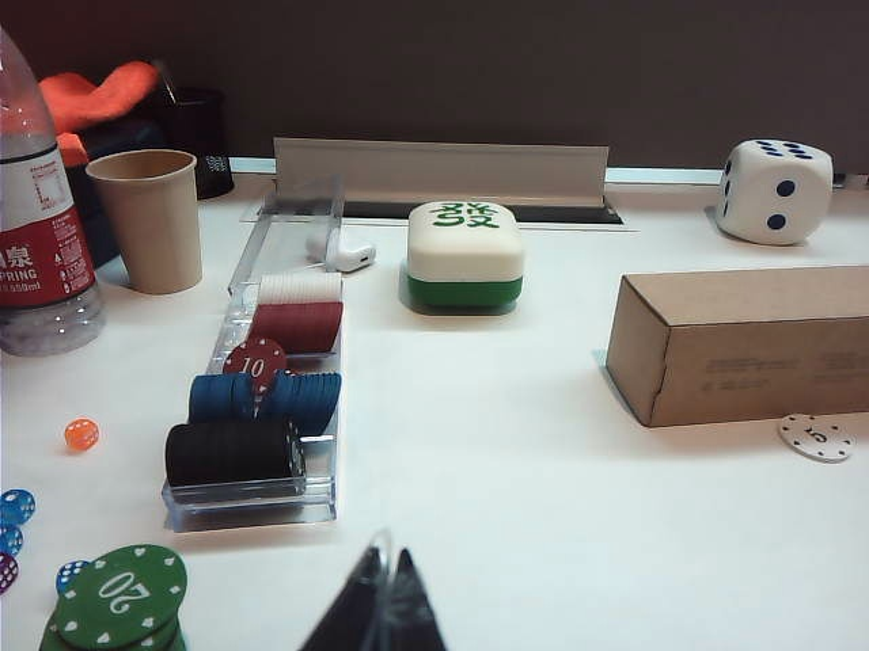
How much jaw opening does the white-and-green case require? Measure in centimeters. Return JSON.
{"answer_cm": 8.4}
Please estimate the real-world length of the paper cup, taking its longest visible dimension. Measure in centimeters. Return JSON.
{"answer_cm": 11.1}
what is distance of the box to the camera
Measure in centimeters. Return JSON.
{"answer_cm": 33.7}
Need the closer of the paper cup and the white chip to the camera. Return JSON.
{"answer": "white chip"}
